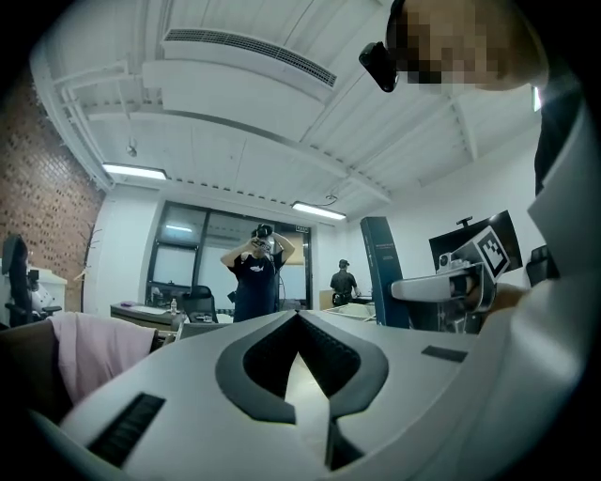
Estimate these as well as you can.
1. camera to the spot at pixel (195, 275) distance pls
(Unit: meters) Number only.
2.37
2. what is distance of the spot at pixel (258, 131) to the camera
(Unit: meters) Number only.
1.42
3. Check which of the spot at pixel (273, 221) and the spot at pixel (196, 195) is farther from the camera.
spot at pixel (273, 221)
4. What's the 3D distance the spot at pixel (196, 195) to the spot at pixel (273, 221)? (Unit: meters) Number only.
1.89
5. Where along the depth axis is the spot at pixel (211, 203), counting from the camera? (Unit: meters) Number only.
2.73
6. Let me know the depth of the spot at pixel (336, 195). (Unit: meters) Number only.
3.04
